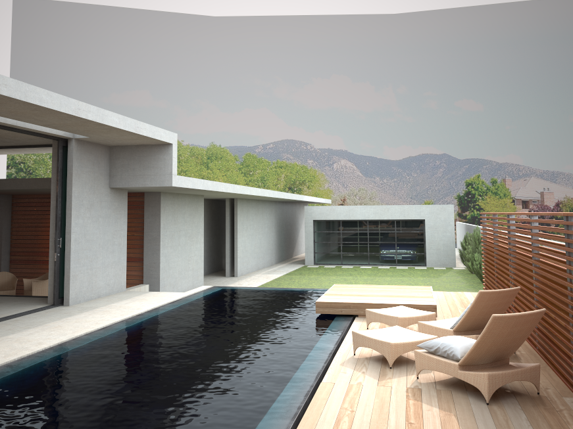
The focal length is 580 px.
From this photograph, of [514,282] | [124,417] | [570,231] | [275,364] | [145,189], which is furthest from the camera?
[145,189]

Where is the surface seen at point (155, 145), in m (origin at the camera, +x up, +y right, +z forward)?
(1.50, -2.85, 12.48)

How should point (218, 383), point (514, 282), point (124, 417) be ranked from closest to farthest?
point (124, 417) < point (218, 383) < point (514, 282)

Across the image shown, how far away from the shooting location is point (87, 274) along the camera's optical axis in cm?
1194

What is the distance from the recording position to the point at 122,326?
30.5 ft

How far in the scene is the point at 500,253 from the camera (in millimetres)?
10168

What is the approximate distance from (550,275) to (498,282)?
15.3ft

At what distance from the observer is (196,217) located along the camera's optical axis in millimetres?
17973

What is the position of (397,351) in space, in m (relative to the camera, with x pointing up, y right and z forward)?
(-1.54, 1.25, 6.81)

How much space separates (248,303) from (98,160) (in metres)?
4.39

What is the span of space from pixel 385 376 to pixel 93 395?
3.01m

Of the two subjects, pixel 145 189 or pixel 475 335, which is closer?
pixel 475 335

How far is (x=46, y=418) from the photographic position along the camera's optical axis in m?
5.20

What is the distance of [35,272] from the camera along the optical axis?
16.5 m

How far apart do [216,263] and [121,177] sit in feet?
39.5

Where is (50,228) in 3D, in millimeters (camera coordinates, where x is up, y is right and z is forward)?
(-272, -4641, 11409)

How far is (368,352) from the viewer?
7.56 m

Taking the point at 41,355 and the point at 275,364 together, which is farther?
the point at 41,355

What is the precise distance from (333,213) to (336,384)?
21.5m

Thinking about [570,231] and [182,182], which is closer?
[570,231]

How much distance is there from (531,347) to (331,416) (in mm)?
3791

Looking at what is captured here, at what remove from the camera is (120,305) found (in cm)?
1144

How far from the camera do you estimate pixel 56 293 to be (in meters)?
11.2
